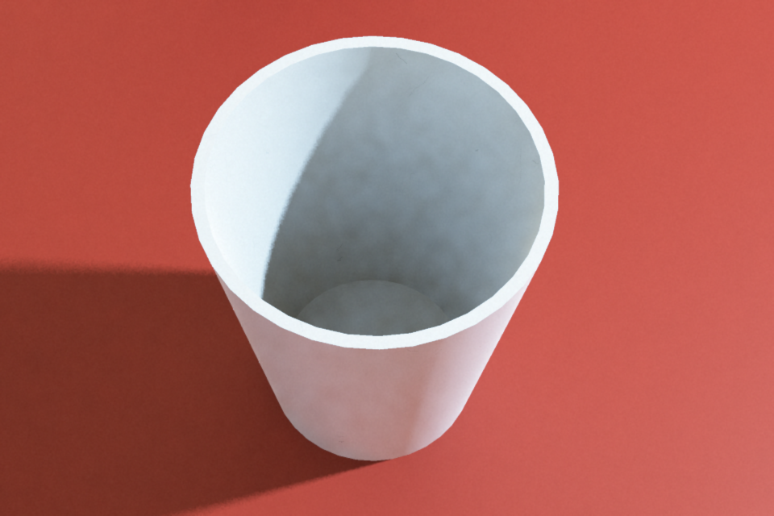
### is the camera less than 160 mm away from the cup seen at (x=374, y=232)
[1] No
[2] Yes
1

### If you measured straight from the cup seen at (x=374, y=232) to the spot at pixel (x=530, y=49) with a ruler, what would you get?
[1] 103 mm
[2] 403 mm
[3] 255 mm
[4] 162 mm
1

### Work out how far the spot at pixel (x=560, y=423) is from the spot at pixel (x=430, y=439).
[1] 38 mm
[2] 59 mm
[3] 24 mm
1

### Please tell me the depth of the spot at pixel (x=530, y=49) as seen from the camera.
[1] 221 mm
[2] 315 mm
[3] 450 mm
3

